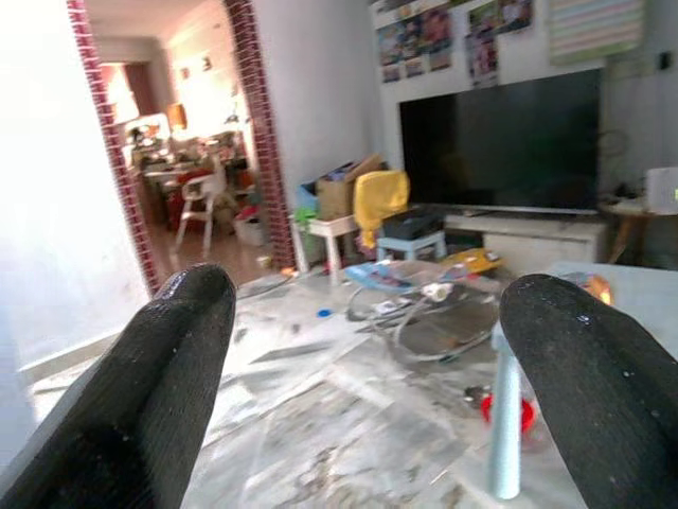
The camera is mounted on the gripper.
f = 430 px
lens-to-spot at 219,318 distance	88 mm
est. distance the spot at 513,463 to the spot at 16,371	992 mm
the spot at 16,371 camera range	538 mm
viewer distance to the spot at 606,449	70 mm
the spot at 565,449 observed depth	80 mm
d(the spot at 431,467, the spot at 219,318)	1227 mm
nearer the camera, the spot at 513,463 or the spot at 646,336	The spot at 646,336
